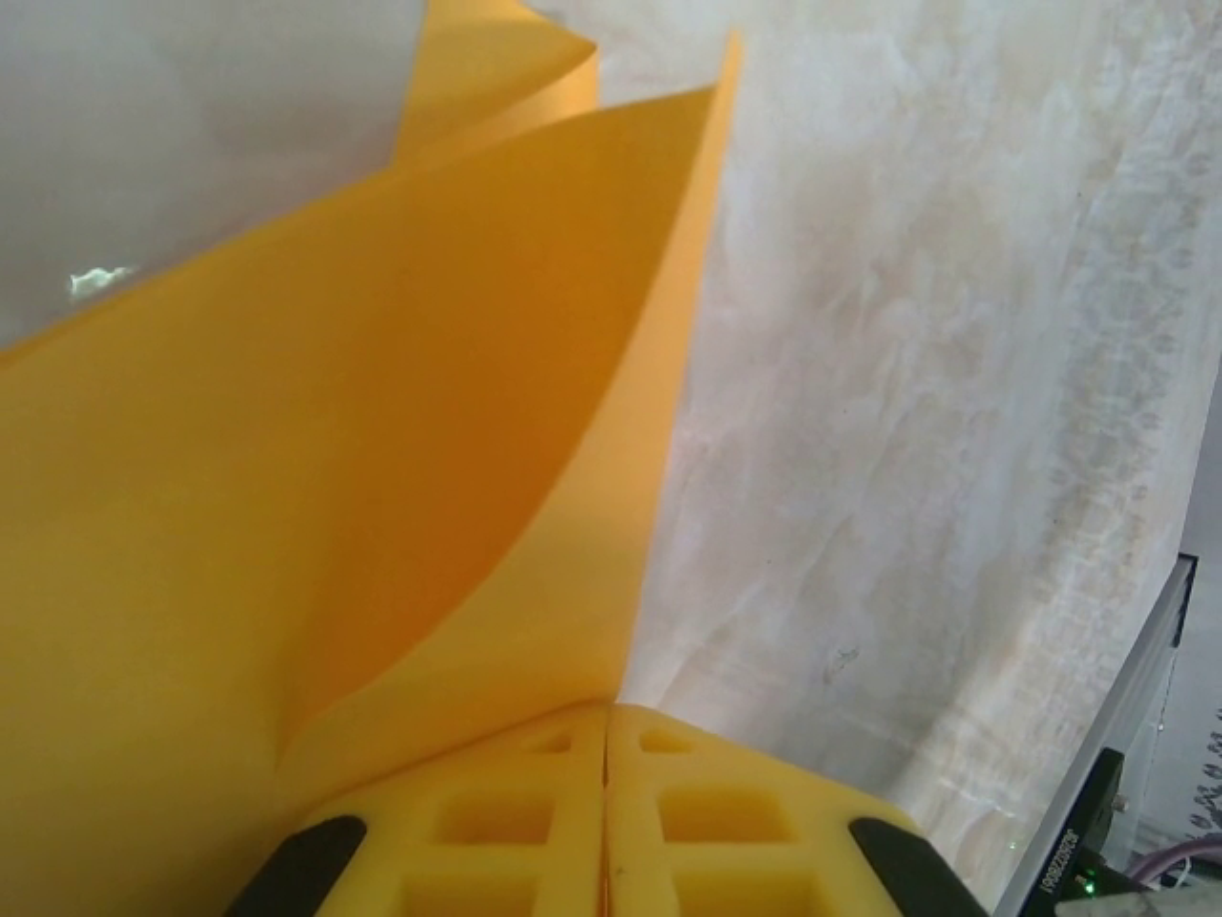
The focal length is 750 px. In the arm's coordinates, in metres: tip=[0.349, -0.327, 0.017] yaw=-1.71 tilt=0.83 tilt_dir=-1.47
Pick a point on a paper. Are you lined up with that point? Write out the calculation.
Paper: pixel (382, 478)
Going straight down, the gripper lands at: (592, 731)
Error right in the picture ≈ -0.026 m
Error up in the picture ≈ 0.039 m
Picture right, in the arm's axes = (cos(yaw), sin(yaw)) = (cos(-1.71), sin(-1.71)) = (-0.139, -0.990)
Picture up, in the arm's axes = (-sin(yaw), cos(yaw)) = (0.990, -0.139)
Move = error right × picture right + error up × picture up = -0.026 × (-0.139, -0.990) + 0.039 × (0.990, -0.139) = (0.042, 0.020) m
New position = tip + move = (0.349, -0.327) + (0.042, 0.020) = (0.391, -0.307) m
Length of the move = √(0.042² + 0.020²) = 0.047 m
Lined up (within 0.02 m)? 0.047 ≥ 0.02, so no
